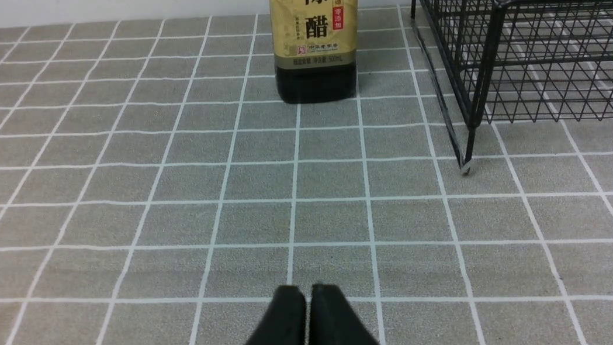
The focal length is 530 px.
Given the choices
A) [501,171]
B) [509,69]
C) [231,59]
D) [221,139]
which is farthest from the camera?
[231,59]

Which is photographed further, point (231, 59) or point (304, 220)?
point (231, 59)

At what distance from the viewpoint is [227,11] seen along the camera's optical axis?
552 millimetres

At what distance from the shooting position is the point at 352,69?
41.1cm

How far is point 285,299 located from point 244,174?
0.260 metres

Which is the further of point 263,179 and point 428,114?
point 428,114

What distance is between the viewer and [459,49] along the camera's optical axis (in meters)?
0.365

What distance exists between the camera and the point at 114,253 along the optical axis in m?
0.310

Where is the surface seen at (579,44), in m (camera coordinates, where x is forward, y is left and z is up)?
(0.454, -0.229, 0.107)

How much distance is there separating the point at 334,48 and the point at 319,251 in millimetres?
161

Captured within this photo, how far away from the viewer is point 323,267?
11.68 inches

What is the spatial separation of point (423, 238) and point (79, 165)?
24.3 cm

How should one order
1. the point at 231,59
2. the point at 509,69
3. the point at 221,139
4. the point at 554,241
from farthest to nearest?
the point at 231,59, the point at 509,69, the point at 221,139, the point at 554,241

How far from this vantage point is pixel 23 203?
0.346 meters

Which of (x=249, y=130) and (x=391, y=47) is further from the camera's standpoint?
(x=391, y=47)

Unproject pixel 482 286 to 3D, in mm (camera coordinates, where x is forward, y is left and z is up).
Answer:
(284, -94, -61)

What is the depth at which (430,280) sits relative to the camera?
28.7cm

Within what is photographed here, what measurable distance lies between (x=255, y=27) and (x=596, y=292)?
0.386 m

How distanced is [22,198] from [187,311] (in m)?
0.156

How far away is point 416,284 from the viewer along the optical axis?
28.6 cm

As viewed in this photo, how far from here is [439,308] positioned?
0.899 feet

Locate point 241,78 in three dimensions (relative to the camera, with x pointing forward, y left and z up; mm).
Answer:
(459, 57, 82)

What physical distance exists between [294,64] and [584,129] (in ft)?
0.702
